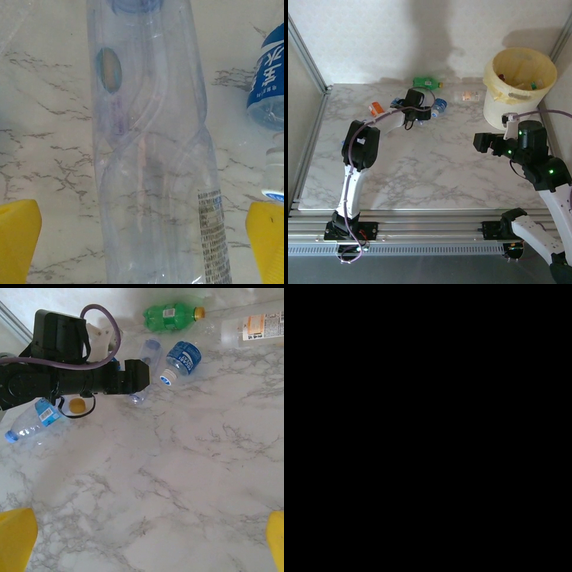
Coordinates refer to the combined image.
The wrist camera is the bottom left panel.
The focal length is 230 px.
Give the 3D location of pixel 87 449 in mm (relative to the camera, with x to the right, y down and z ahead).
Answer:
(-124, 44, 540)

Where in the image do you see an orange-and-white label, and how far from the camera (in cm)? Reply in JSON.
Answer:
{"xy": [260, 325], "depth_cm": 43.3}

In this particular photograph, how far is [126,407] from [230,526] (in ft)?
1.092

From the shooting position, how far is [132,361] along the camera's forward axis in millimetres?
430

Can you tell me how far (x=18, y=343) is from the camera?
881mm

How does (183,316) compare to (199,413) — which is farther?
(183,316)

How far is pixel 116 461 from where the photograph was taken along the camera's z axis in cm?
48.9

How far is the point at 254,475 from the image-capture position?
1.185 feet

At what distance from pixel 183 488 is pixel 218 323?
0.407m

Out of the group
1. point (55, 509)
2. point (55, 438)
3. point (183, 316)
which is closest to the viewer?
point (55, 509)

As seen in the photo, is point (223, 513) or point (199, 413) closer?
point (223, 513)

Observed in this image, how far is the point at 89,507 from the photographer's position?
1.516ft

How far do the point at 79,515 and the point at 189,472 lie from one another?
0.235m

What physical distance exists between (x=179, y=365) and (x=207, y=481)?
242 millimetres

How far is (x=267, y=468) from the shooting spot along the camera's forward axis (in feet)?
1.176

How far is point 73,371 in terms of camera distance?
374mm

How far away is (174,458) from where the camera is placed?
17.14 inches

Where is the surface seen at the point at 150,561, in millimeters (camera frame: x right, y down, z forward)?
(13, 210, 366)
